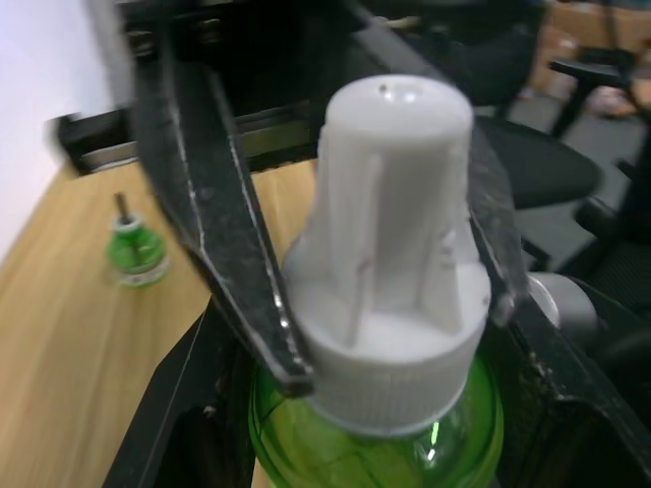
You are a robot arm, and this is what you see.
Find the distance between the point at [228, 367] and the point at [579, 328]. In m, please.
They're about 0.342 meters apart.
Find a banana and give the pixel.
I can't see the banana here.
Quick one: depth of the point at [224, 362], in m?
Approximately 0.062 meters.
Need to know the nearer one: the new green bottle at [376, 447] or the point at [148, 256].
Closer: the new green bottle at [376, 447]
